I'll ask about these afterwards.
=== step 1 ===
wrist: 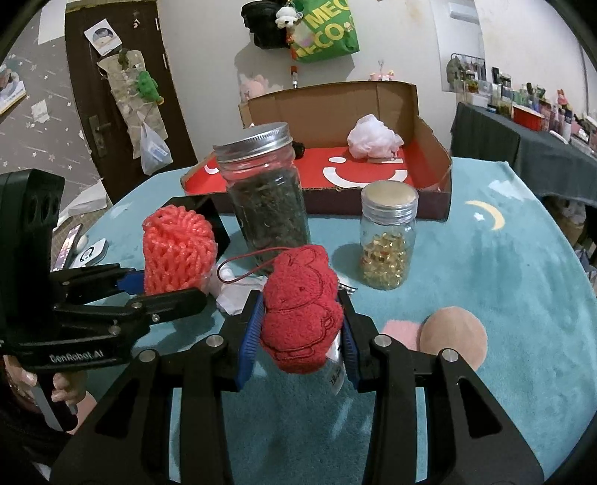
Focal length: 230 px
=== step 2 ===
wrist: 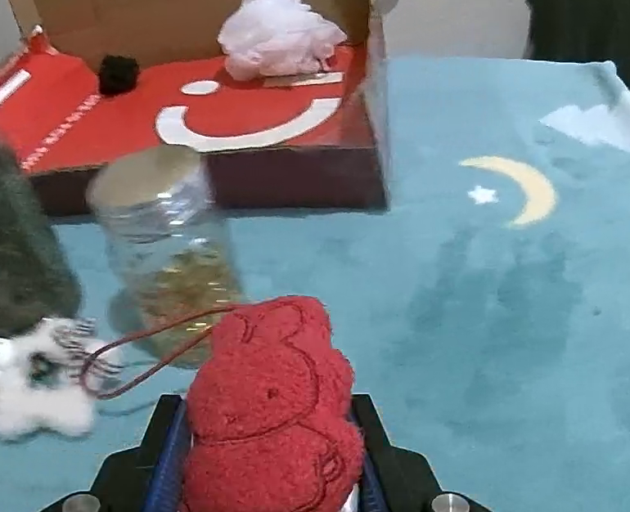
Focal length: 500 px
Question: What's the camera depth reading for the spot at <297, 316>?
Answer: 12.2 cm

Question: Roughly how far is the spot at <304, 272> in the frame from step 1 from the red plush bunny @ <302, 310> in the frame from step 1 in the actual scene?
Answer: 2.1 cm

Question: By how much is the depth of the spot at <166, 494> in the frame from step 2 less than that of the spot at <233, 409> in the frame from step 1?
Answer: 3.6 cm

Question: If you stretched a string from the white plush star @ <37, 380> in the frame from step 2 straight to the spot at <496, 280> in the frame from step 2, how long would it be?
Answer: 19.6 cm

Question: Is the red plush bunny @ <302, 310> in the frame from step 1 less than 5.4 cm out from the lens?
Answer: no

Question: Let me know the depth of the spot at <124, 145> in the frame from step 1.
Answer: 101.5 cm

